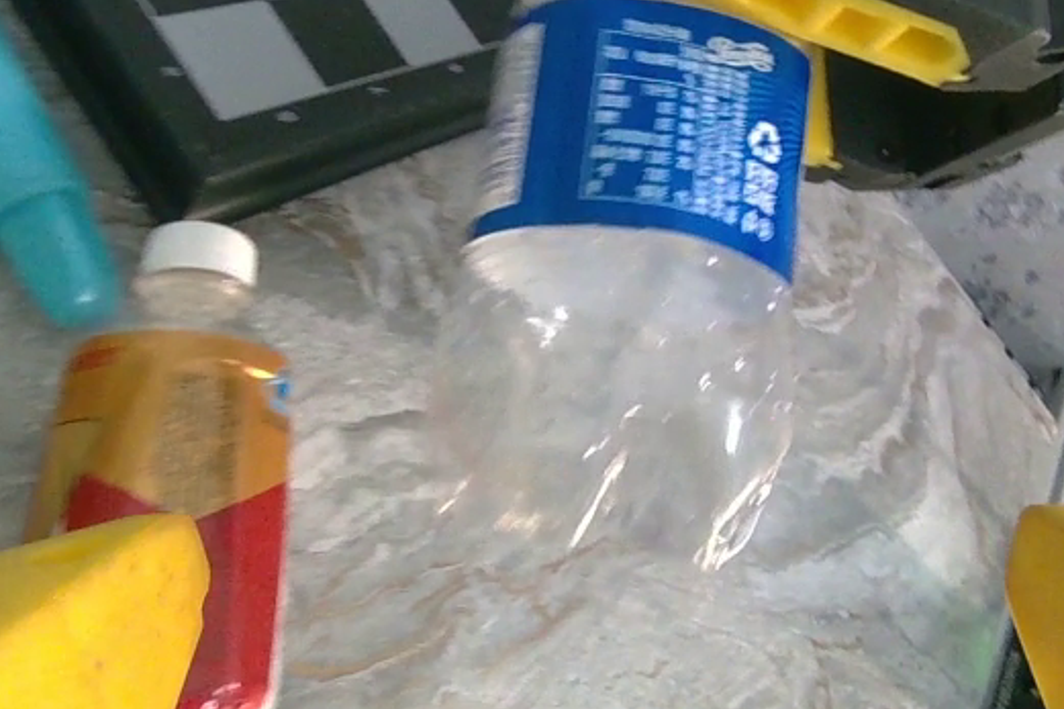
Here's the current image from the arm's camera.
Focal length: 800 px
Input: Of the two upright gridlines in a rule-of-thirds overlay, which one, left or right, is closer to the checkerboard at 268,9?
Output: left
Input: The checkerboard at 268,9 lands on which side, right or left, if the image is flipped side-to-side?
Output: right
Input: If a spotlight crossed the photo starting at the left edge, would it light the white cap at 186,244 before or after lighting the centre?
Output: before
